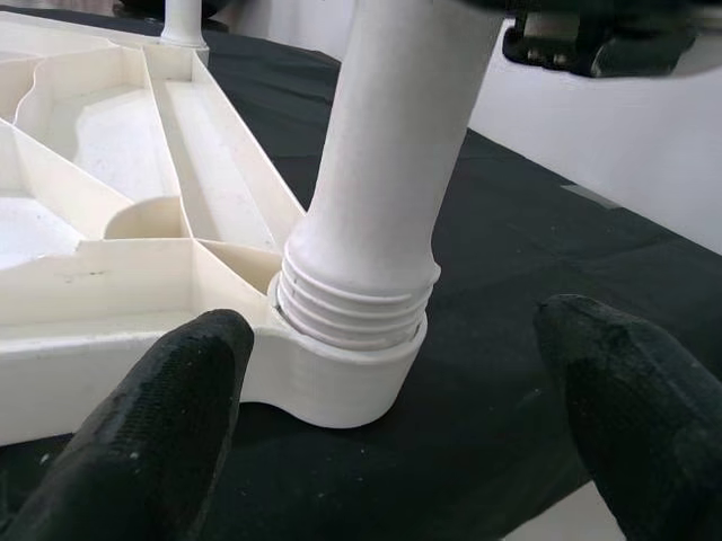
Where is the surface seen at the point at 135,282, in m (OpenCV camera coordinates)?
(-0.090, 0.004, 0.179)

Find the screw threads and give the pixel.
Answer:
(355, 308)

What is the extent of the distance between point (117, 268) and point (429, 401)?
5.45 inches

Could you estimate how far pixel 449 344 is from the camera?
9.39 inches

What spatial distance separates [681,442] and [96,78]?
1.720ft

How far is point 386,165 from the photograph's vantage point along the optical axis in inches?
5.10

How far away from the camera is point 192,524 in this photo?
0.065 m

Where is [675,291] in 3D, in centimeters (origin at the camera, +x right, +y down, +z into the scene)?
(25.0, 1.6, 36.7)

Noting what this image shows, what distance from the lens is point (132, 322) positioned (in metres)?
0.182

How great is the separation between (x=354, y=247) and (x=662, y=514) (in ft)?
0.330

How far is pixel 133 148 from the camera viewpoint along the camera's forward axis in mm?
334

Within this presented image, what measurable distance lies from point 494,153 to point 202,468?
60.6 cm

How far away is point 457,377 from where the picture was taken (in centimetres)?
21.9

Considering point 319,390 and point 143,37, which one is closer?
point 319,390

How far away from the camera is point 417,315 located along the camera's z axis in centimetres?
16.1

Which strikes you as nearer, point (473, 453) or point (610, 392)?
point (610, 392)

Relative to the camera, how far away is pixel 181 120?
1.327 feet

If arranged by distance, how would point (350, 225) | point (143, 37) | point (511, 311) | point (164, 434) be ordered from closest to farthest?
point (164, 434) → point (350, 225) → point (511, 311) → point (143, 37)
